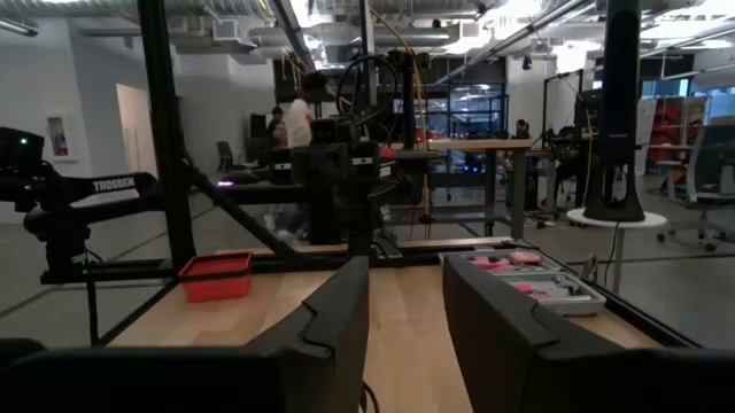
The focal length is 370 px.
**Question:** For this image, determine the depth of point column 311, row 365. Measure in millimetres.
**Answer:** 46 mm, roughly.

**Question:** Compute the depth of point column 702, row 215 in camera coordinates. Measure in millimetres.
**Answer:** About 3344 mm from the camera.

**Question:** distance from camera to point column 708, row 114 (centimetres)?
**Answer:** It's 473.3 cm away.

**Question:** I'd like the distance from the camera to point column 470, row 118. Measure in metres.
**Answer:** Around 5.066 m.

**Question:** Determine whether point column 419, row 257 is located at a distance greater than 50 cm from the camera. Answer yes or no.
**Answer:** Yes.

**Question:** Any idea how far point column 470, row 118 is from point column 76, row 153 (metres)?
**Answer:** Around 4.983 m.

